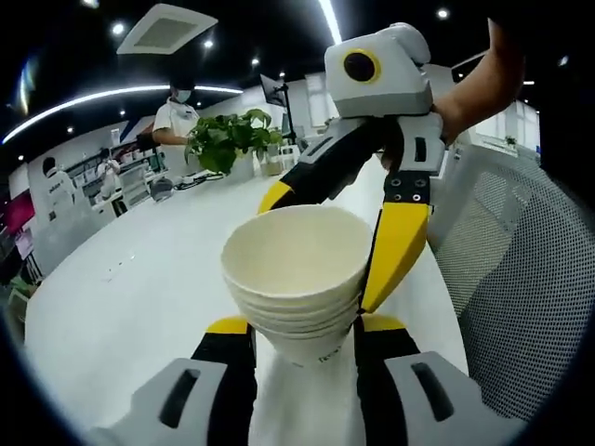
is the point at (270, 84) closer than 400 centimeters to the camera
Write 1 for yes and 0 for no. 1
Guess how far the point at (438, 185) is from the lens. 8.1 centimeters
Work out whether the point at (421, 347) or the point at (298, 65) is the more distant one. the point at (298, 65)
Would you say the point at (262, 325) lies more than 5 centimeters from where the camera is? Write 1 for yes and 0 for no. 1
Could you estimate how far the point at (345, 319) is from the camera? 7.5 centimeters
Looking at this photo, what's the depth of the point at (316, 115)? 506.7 centimeters
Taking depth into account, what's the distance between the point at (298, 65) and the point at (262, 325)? 603.1 centimeters
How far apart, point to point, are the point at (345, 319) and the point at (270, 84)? 238.0 centimeters
